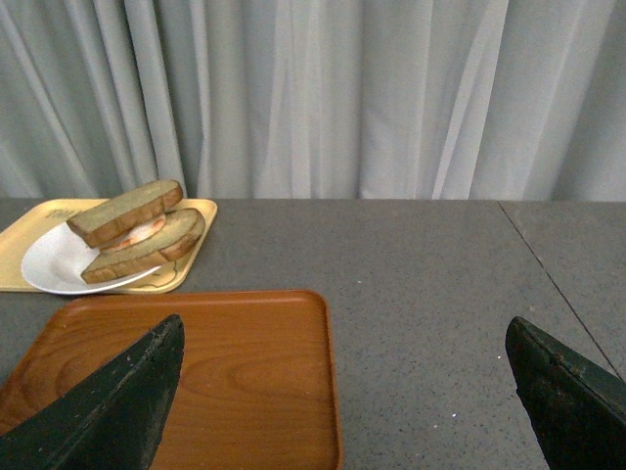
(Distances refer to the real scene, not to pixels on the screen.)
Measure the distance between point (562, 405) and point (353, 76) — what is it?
569mm

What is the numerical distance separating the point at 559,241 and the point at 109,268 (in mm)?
609

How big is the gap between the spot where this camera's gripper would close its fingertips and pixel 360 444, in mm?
266

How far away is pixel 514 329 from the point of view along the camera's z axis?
0.097 m

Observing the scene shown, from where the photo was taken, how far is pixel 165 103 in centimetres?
59.0

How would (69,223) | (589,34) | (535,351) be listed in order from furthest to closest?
(589,34) → (69,223) → (535,351)

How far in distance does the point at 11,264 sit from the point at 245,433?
43.5cm

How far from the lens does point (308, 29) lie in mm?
528

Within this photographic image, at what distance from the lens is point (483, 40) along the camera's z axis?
497 millimetres

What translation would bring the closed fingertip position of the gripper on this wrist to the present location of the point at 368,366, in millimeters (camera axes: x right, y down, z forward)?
(46, 103, 283)

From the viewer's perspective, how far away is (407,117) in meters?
0.564

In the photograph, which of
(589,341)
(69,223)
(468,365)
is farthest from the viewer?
(69,223)

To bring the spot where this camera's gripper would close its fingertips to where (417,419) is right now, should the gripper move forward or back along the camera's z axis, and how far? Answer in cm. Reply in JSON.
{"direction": "forward", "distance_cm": 23.7}

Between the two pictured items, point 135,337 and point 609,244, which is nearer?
point 135,337

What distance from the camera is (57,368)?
1.264 feet

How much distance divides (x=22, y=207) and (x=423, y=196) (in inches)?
27.50

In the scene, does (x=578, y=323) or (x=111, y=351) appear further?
(x=578, y=323)

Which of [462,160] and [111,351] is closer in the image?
[111,351]

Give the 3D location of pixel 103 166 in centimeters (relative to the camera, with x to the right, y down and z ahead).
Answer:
(-36.9, -12.8, 67.9)

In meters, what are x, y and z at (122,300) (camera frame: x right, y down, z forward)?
(-0.229, 0.072, 0.465)

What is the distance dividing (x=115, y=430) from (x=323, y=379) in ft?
1.045

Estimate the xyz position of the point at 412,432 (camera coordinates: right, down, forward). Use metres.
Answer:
(0.084, 0.163, 0.329)

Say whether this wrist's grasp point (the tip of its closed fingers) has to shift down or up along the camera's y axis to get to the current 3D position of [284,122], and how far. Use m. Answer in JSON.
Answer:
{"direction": "up", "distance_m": 0.200}

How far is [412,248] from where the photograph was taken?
1.803 feet

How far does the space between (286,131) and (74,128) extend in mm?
354

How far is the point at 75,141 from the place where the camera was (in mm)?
647

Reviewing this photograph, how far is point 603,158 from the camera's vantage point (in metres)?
0.607
